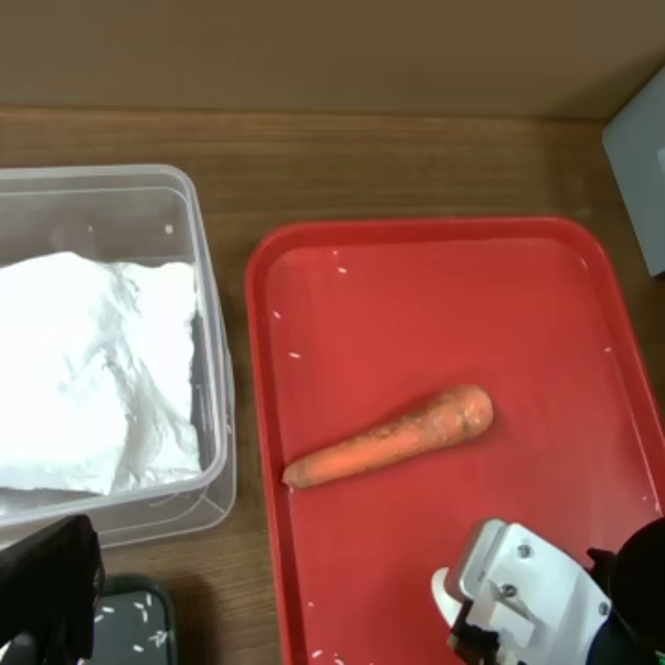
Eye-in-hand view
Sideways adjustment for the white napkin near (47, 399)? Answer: Maybe 19.1 cm to the left.
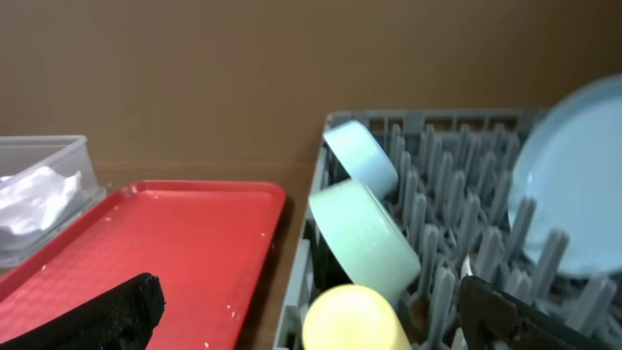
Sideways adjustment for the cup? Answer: Maybe 2.7 cm to the right.
